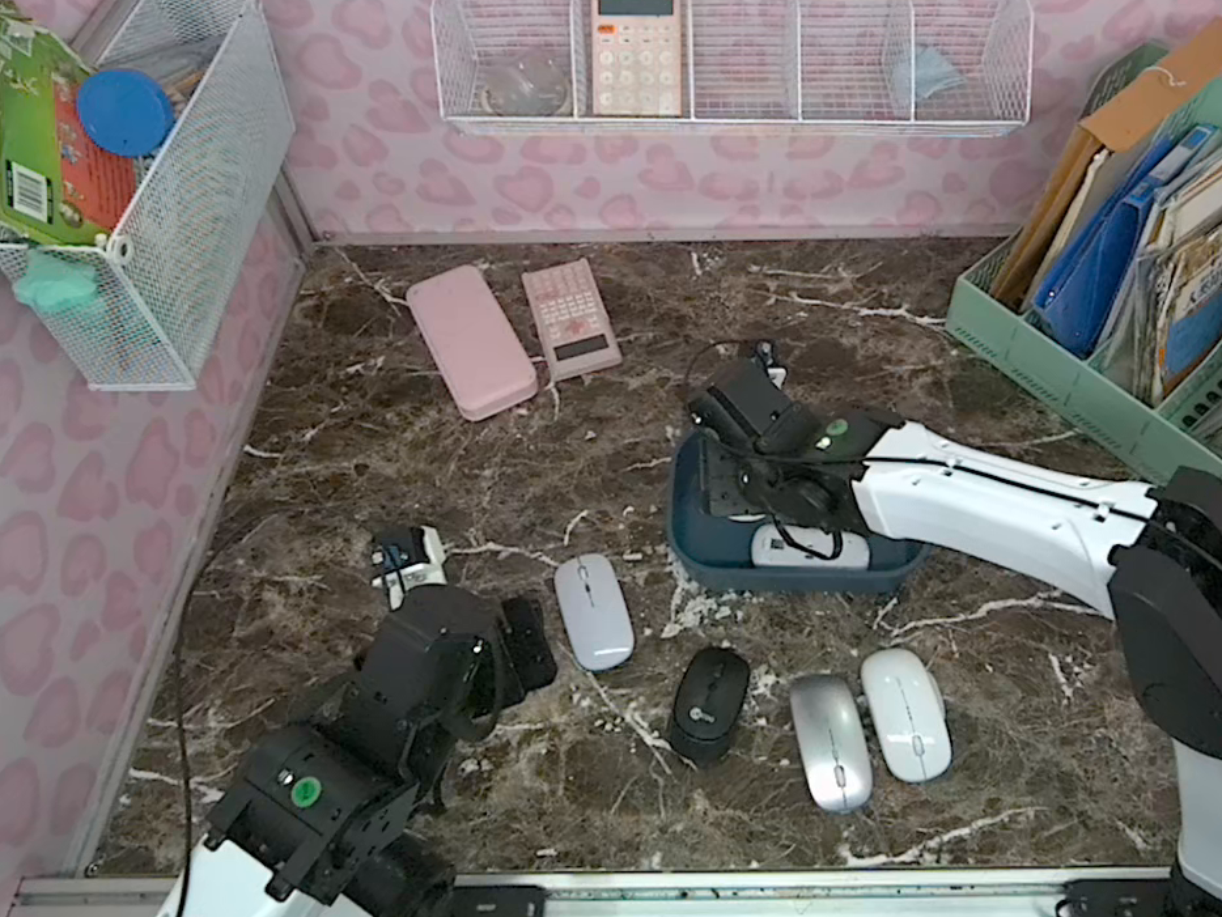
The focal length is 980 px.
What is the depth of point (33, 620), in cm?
80.4
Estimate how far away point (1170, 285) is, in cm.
90.0
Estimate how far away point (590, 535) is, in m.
0.974
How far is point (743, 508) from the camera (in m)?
0.819
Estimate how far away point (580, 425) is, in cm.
105.5
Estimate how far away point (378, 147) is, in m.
1.166
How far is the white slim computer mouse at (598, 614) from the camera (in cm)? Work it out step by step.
True span ≈ 11.0 cm
Edges: (584, 555), (611, 674)
Apparent span = √((611 - 584)² + (674 - 555)²) = 122 px
Distance from the camera = focal length · true span / apparent span = 980 · 11.0 / 122 = 88.4 cm
